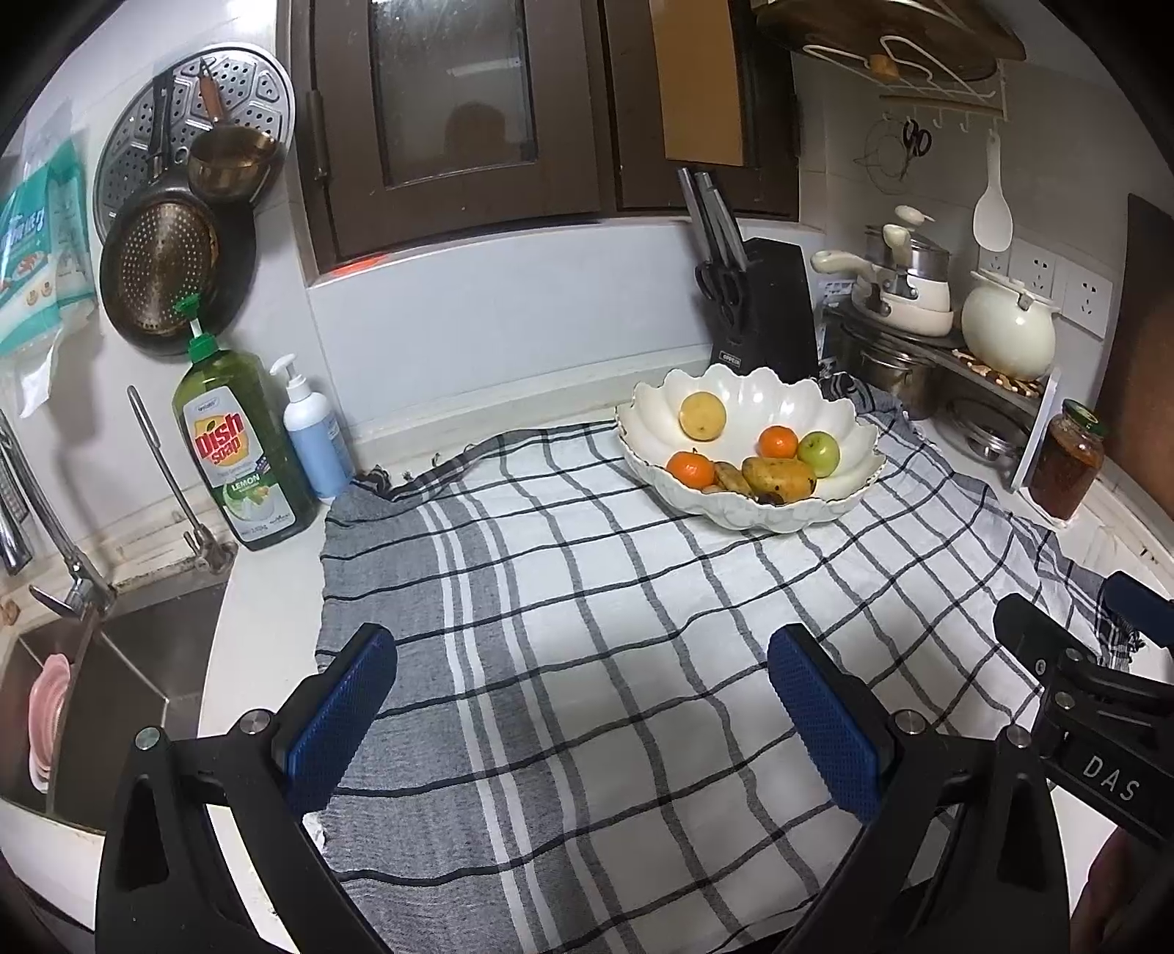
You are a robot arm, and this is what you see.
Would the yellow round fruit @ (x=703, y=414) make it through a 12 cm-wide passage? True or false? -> True
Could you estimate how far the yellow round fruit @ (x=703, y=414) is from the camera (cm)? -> 49.4 cm from the camera.
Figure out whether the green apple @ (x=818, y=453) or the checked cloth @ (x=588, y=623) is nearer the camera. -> The checked cloth, it seems.
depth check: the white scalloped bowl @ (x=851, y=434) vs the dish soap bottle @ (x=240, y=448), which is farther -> The white scalloped bowl is more distant.
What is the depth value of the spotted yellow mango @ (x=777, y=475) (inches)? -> The depth is 15.9 in.
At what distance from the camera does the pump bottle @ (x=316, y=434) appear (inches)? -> Roughly 17.2 in from the viewpoint.
